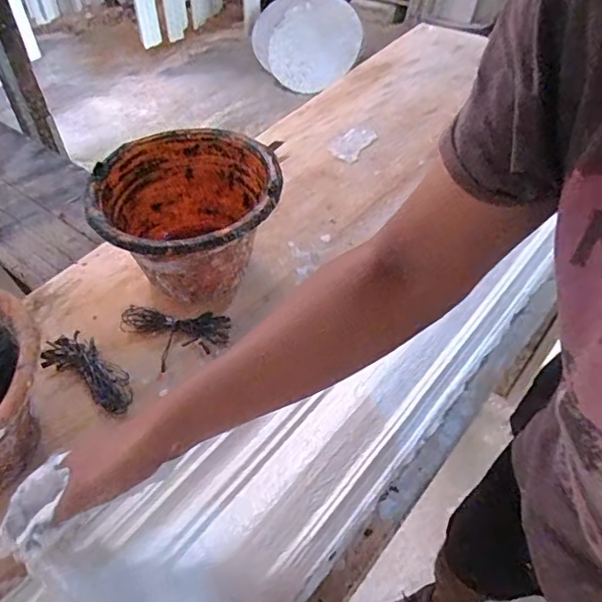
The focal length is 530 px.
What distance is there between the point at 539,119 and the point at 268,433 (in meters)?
0.387

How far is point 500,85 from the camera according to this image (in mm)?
302

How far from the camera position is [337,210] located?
916 millimetres

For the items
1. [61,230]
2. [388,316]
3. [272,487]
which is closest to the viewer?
[388,316]

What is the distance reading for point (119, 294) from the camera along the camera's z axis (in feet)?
2.541

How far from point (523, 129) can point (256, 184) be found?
0.503 meters

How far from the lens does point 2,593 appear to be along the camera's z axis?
0.492 metres

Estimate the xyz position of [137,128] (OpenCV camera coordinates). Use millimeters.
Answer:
(-840, -879, 2620)

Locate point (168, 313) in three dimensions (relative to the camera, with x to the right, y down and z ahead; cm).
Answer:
(-19.9, 1.8, 76.1)

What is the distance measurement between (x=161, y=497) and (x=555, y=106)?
0.450m

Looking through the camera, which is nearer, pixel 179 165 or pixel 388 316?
pixel 388 316

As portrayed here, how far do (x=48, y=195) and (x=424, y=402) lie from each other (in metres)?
1.202

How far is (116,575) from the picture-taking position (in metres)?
0.445

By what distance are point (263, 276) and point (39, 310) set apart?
34.4 centimetres

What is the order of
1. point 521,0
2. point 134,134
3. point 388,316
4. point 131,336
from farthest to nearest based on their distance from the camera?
point 134,134 > point 131,336 > point 388,316 > point 521,0

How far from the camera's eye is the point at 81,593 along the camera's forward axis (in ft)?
1.398

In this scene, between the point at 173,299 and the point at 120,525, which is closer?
the point at 120,525

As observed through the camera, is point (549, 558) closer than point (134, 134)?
Yes

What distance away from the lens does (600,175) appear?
0.273 metres

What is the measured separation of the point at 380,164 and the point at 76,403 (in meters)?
0.680

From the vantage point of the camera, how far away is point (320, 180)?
3.179ft

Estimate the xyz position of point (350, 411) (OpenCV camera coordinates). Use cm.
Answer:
(5.0, 11.7, 56.2)

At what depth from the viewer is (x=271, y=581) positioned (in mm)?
455
